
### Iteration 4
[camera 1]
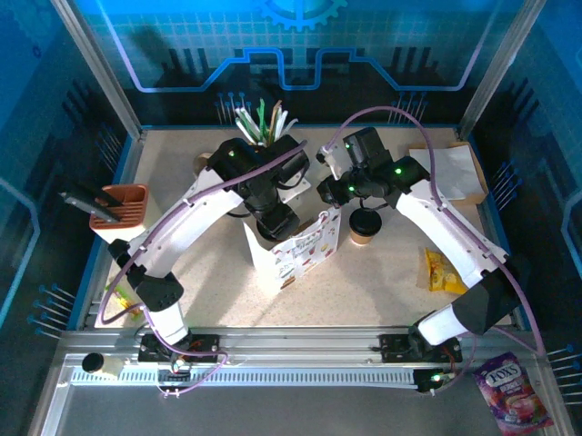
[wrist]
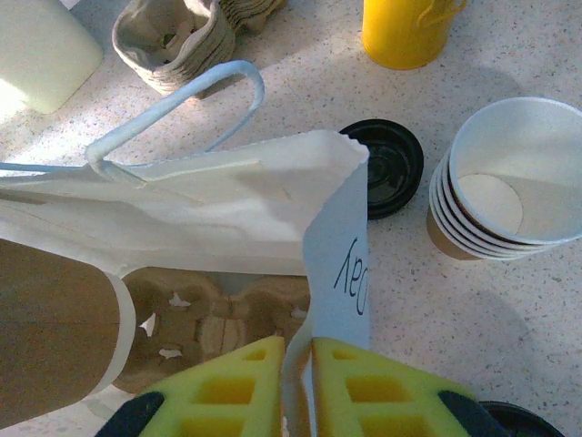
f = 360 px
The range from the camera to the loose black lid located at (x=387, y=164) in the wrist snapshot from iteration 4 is 33.1cm.

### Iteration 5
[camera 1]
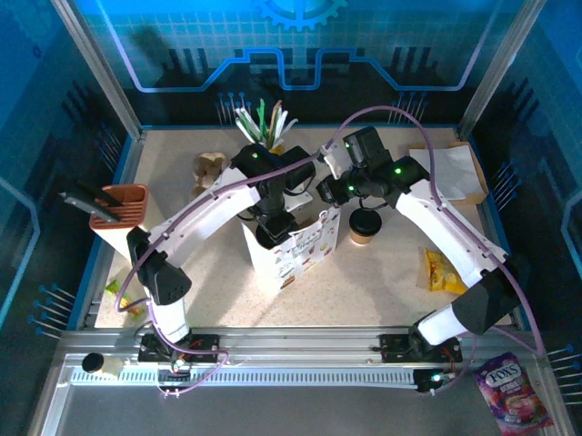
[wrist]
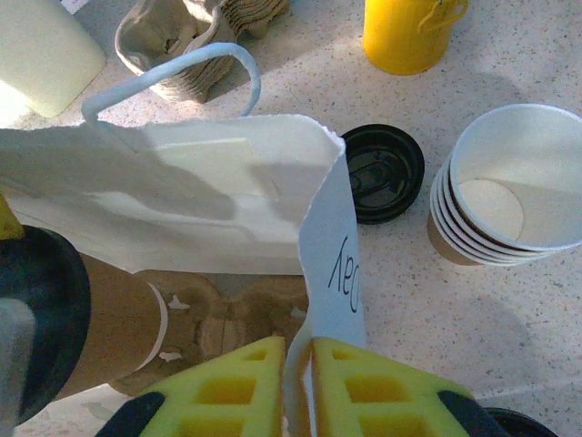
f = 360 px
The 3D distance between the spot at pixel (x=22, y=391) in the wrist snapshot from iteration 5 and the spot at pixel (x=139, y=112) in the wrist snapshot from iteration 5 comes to 36.5cm.

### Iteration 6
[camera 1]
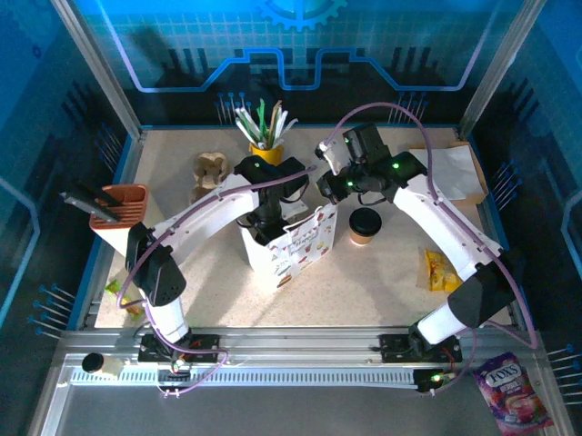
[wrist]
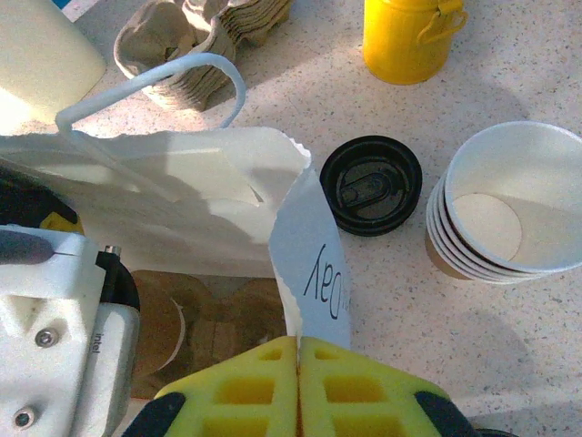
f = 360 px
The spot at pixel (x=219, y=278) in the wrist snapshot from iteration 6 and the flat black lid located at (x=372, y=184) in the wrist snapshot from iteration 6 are 17.1cm apart.
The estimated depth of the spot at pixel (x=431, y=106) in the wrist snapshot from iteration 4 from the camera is 36.7cm.
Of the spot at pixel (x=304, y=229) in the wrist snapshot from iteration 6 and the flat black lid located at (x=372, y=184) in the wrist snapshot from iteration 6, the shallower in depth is the spot at pixel (x=304, y=229) in the wrist snapshot from iteration 6.
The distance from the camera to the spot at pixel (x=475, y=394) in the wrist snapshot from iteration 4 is 29.5cm.
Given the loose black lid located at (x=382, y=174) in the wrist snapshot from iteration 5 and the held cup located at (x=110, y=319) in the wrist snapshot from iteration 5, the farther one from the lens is the loose black lid.
